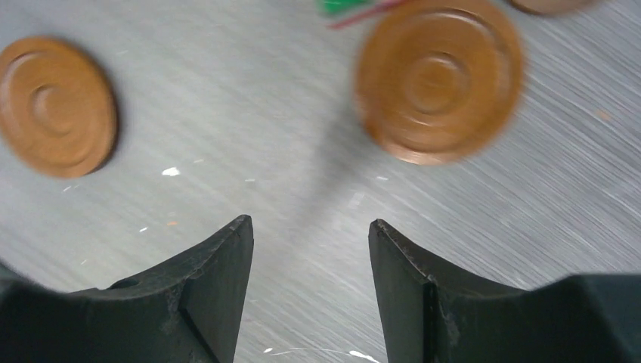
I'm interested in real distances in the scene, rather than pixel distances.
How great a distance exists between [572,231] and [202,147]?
11.22 inches

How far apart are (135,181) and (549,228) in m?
0.33

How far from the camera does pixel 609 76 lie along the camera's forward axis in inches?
8.13

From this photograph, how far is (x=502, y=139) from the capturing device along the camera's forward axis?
22.6cm

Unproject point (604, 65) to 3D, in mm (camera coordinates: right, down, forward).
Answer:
(183, -76, 206)

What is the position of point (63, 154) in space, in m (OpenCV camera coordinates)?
(-0.208, -0.025, 0.266)

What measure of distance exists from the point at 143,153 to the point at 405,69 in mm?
214

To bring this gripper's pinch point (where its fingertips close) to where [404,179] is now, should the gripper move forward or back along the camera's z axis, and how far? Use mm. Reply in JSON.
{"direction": "forward", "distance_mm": 94}

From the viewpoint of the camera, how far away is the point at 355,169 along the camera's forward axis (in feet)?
0.81

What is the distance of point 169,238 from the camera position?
286mm

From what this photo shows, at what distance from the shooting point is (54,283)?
1.046 ft

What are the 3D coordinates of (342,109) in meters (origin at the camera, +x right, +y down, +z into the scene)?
(0.019, -0.055, 0.235)

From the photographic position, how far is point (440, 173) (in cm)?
23.8

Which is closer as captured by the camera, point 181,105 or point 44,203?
point 181,105

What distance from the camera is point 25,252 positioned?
0.31 meters

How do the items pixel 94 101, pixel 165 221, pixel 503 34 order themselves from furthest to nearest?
1. pixel 165 221
2. pixel 94 101
3. pixel 503 34

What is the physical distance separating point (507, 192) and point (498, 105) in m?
0.06

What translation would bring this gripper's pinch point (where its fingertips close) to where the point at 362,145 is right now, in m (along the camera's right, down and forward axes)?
(0.037, -0.047, 0.091)

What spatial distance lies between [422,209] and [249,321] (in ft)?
0.60

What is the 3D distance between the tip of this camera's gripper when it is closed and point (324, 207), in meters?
0.11

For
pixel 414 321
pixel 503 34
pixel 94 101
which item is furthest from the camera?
pixel 94 101

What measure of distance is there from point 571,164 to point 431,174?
0.09 m

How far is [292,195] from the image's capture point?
0.850ft

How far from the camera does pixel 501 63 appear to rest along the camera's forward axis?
0.681 feet

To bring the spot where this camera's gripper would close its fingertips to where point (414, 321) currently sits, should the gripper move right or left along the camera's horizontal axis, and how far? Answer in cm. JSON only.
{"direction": "right", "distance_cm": 2.7}

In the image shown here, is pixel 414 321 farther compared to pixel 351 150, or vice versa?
pixel 351 150
